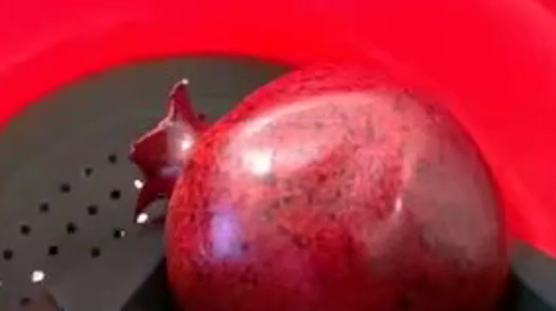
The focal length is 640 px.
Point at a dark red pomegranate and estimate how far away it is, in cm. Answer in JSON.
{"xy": [335, 231], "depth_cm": 6.9}
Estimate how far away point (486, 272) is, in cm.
7.5
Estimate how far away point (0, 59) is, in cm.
12.6
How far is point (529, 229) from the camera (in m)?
0.127
